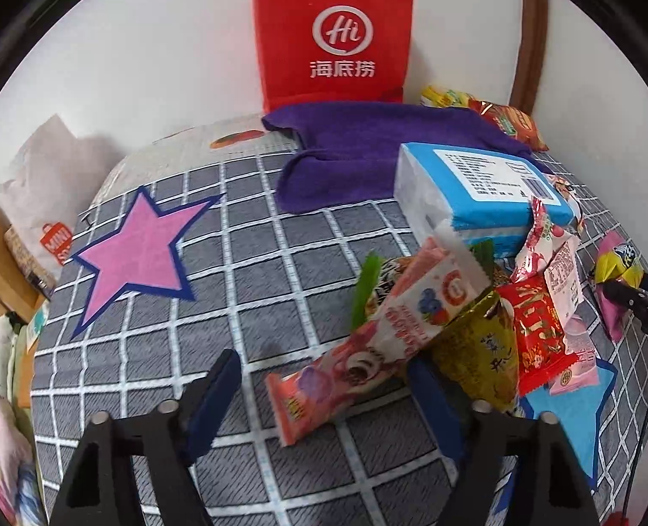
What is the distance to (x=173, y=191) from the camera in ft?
0.801

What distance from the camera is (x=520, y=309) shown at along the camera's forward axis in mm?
118

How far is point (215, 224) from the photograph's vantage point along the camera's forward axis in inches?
8.21

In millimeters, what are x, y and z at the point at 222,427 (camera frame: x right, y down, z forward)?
(-53, 84, 108)

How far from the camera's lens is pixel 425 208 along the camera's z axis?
0.172 m

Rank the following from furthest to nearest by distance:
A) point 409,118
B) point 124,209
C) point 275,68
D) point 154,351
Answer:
1. point 409,118
2. point 275,68
3. point 124,209
4. point 154,351

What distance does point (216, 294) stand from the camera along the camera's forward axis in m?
0.162

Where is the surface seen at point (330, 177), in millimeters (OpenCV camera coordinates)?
(5, -69, 203)

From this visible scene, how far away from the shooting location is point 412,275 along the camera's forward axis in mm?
100

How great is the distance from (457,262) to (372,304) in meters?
0.053

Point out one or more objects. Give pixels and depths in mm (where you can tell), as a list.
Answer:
- long pink ice-cream-style wrapper (372, 342): 97 mm
- purple cloth (372, 146): 293 mm
- red paper carrier bag (334, 49)

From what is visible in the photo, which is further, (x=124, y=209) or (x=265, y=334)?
(x=124, y=209)

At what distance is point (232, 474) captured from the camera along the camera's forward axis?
90 mm

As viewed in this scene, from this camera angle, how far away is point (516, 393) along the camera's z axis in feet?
0.282

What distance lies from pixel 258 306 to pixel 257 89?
426 millimetres

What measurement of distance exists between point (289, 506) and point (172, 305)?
0.471 feet

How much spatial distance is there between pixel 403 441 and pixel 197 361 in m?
0.121

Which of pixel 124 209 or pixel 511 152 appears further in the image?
pixel 511 152
